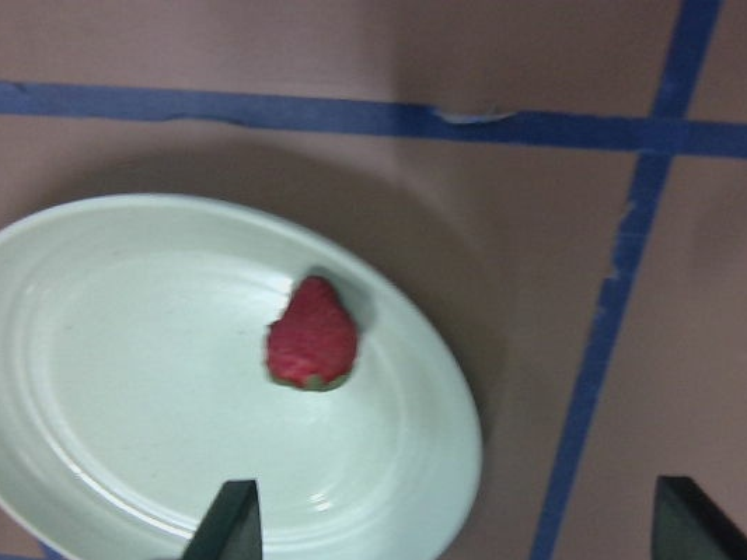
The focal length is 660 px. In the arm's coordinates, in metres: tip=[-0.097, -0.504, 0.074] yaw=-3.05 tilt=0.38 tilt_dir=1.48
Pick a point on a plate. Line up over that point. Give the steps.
Plate: pixel (111, 392)
Going straight down, the gripper lands at: (460, 324)
Offset right in the image ≈ -0.130 m
Offset up in the image ≈ -0.030 m
Image right, in the arm's axes = (cos(yaw), sin(yaw)) = (cos(-3.05), sin(-3.05)) = (-0.996, -0.091)
Image up, in the arm's axes = (-sin(yaw), cos(yaw)) = (0.091, -0.996)
Move = offset right * image right + offset up * image up = -0.130 * (-0.996, -0.091) + (-0.030) * (0.091, -0.996) = (0.127, 0.042) m
Target = tip + move = (-0.097, -0.504) + (0.127, 0.042) = (0.030, -0.462) m
Length of the move = sqrt(0.127^2 + 0.042^2) = 0.134 m
Lined up before the move (within 0.02 m)? 0.134 >= 0.02, so no
